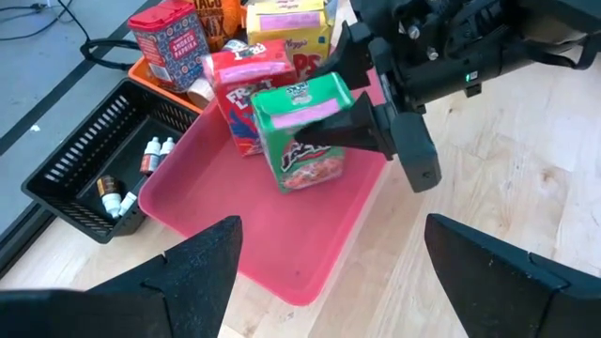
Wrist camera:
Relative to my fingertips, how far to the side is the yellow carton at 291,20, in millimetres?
Approximately 21 mm to the left.
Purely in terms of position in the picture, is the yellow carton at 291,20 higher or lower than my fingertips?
The yellow carton at 291,20 is higher in the picture.
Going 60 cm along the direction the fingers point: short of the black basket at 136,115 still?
no
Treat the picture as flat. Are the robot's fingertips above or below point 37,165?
The robot's fingertips appear below point 37,165 in the picture.
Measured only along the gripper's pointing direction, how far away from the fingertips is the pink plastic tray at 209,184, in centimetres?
Still 22.5 cm.
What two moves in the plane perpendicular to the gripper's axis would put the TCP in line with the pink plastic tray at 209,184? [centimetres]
It's 11.7 cm to the left and 7.7 cm down in the gripper's frame.
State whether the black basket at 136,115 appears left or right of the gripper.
Looks like left.
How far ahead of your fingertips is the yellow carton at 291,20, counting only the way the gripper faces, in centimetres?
20.1 cm.
